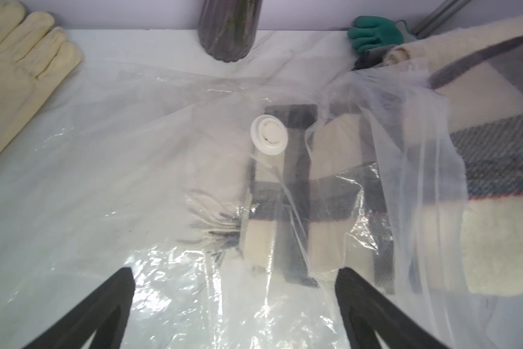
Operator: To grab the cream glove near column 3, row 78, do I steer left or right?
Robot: left
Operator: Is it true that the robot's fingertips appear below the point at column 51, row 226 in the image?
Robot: yes
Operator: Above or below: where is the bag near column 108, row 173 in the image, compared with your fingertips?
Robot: above
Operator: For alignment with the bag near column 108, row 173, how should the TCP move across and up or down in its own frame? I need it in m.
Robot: left 0.176 m and down 0.048 m
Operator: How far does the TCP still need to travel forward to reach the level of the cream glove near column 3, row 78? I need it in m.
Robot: 0.222 m
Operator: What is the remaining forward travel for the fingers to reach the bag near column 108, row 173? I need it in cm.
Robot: 17.5 cm
